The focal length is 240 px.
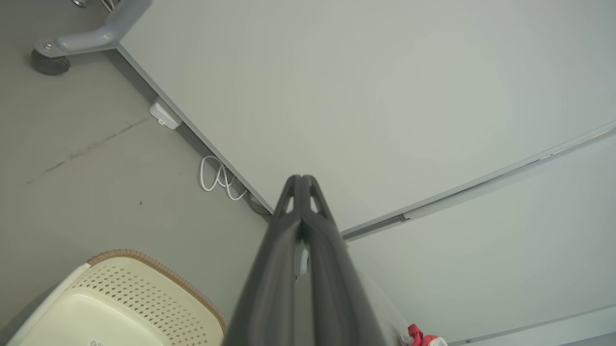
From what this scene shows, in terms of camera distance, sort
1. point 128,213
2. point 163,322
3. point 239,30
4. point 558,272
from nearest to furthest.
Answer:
point 163,322 < point 128,213 < point 239,30 < point 558,272

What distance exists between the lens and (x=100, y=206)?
0.485 m

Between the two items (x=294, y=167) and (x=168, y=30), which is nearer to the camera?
(x=168, y=30)

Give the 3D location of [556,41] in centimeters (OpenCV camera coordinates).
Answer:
(63.3, -31.7, 55.9)

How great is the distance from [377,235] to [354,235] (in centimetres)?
9.1

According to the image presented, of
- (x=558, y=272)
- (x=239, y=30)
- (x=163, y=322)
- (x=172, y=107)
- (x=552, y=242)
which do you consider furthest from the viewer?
(x=558, y=272)

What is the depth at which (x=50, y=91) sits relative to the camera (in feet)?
1.617

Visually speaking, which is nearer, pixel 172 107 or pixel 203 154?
pixel 172 107

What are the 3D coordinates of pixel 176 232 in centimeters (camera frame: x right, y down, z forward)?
(-34.7, 17.7, 61.4)

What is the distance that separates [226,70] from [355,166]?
49.0cm

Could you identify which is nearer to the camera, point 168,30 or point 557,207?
point 168,30

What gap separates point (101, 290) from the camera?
0.394 meters

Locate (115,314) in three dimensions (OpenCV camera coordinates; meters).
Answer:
(-0.354, 0.274, 0.410)

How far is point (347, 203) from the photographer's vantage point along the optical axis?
34.41 inches

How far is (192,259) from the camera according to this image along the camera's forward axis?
0.615m

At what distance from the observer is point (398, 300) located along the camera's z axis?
3.855 feet

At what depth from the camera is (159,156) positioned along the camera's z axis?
0.671 metres

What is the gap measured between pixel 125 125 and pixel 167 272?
449 millimetres

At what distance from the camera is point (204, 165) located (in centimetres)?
81.2

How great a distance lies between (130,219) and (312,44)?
610 mm

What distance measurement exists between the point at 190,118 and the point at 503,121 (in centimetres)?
94.5

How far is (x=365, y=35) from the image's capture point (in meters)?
0.585

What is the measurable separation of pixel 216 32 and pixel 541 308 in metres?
1.912
